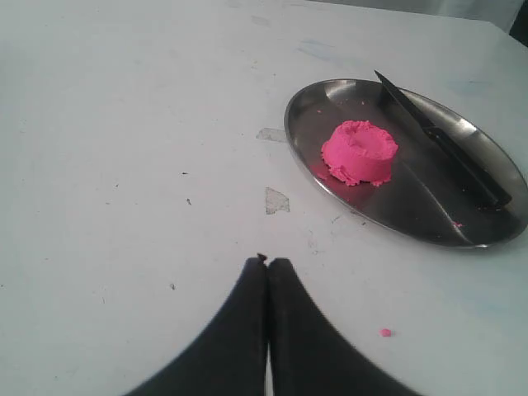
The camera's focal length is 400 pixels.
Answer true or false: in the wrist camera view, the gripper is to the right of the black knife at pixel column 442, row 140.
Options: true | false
false

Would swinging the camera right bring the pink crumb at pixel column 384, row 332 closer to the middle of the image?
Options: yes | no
yes

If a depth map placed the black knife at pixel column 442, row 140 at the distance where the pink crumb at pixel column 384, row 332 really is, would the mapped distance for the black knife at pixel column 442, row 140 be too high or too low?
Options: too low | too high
too low

